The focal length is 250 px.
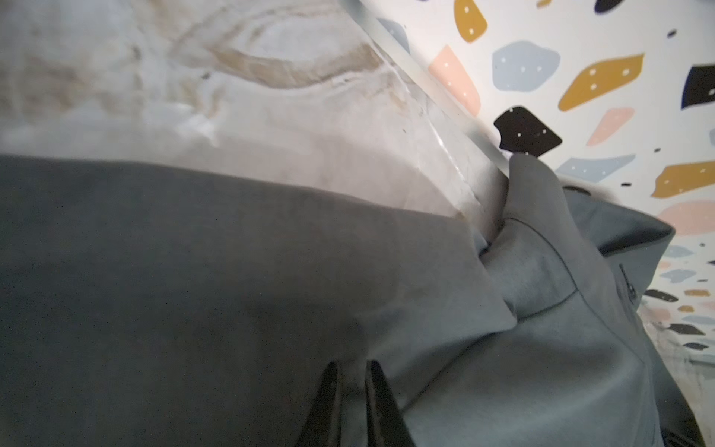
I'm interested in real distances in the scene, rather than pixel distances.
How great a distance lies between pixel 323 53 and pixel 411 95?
0.054 meters

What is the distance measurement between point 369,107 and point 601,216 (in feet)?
0.834

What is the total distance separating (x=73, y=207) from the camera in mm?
66

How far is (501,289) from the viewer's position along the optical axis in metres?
0.124

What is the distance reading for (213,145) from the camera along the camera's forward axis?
0.087m

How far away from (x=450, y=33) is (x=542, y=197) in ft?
0.367

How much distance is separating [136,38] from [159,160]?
0.038 meters

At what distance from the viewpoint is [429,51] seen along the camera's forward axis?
0.170m

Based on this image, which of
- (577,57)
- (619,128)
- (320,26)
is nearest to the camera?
(320,26)

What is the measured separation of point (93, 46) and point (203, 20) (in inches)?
1.37

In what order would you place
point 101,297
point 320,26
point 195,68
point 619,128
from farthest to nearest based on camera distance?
point 619,128 > point 320,26 > point 195,68 > point 101,297

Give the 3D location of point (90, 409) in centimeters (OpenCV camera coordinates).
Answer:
(-6.7, 4.1, 6.4)

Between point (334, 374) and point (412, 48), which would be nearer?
point (334, 374)

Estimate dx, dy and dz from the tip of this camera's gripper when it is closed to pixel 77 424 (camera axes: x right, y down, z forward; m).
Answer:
(-0.069, -0.007, -0.031)

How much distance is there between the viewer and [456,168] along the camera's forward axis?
15.4 centimetres

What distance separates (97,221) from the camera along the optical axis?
2.66 inches

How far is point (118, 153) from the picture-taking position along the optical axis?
74 mm

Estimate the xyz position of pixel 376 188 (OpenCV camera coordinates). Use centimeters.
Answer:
(1.1, -2.1, 12.0)

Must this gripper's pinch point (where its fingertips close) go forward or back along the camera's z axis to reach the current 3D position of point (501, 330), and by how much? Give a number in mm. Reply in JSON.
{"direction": "forward", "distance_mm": 28}

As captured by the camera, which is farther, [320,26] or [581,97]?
[581,97]

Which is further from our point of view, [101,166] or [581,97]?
[581,97]

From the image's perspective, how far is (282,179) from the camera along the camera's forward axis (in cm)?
9.8

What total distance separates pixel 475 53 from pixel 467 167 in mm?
71

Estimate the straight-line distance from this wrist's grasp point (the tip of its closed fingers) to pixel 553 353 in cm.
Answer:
10.8

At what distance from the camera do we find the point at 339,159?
0.112 m

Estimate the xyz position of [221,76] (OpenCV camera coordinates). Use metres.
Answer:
(-0.048, -0.054, 0.091)

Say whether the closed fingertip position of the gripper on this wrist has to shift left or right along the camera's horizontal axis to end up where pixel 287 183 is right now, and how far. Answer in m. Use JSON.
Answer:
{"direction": "left", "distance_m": 0.025}
